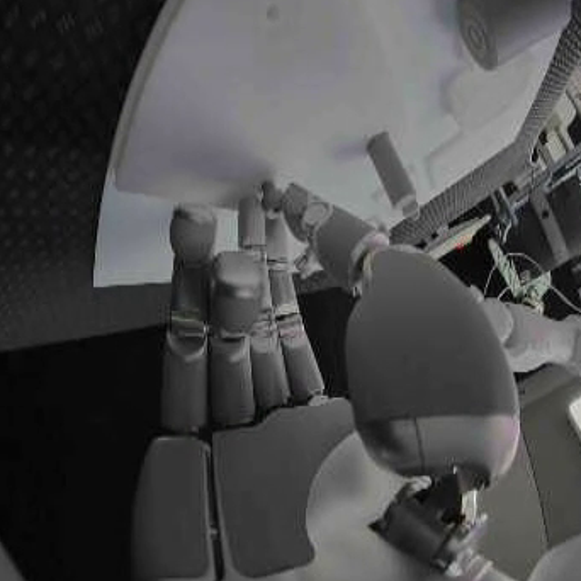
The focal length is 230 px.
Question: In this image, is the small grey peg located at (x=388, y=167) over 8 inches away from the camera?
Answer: nope

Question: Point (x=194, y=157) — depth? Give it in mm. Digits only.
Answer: 90

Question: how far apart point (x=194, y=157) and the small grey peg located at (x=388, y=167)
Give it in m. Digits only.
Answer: 0.103

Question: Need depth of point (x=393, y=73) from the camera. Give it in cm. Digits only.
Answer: 9.3

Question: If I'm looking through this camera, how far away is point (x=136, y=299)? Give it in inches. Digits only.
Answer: 8.6

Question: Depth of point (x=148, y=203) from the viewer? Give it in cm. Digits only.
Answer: 11.1

